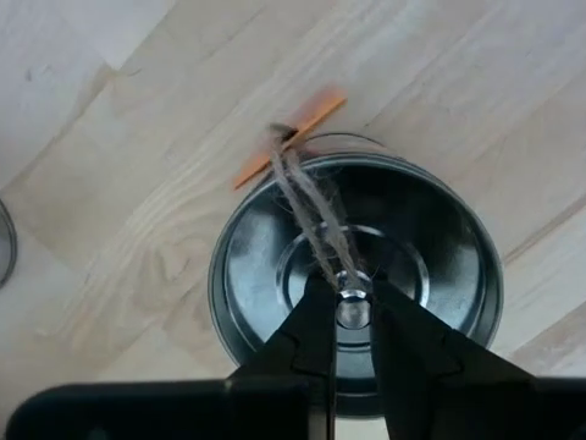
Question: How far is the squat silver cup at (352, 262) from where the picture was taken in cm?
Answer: 9.0

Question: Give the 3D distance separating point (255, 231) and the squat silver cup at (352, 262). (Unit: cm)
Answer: 2.5

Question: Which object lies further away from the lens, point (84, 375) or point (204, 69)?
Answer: point (84, 375)

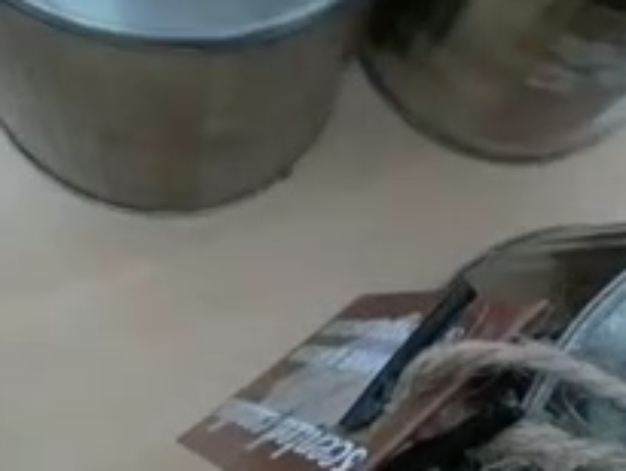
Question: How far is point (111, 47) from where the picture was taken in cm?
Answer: 12.8

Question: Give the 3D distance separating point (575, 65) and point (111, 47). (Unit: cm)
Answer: 8.2

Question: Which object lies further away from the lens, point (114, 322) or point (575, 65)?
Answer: point (114, 322)

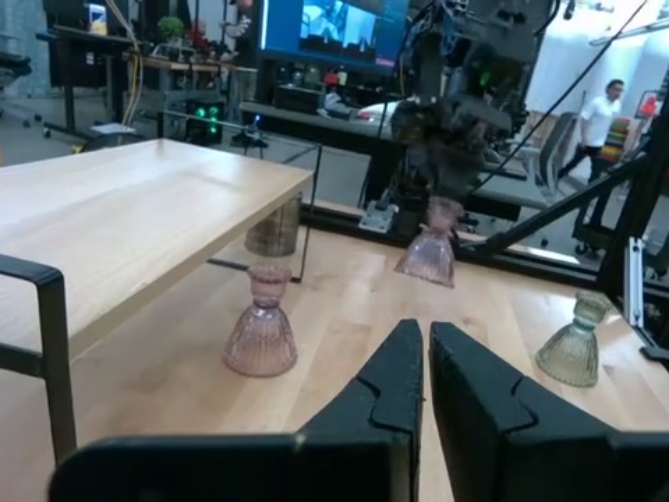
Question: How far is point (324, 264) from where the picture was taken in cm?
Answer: 66.2

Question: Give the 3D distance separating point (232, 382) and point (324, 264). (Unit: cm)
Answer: 28.9

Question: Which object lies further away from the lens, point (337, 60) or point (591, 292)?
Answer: point (337, 60)

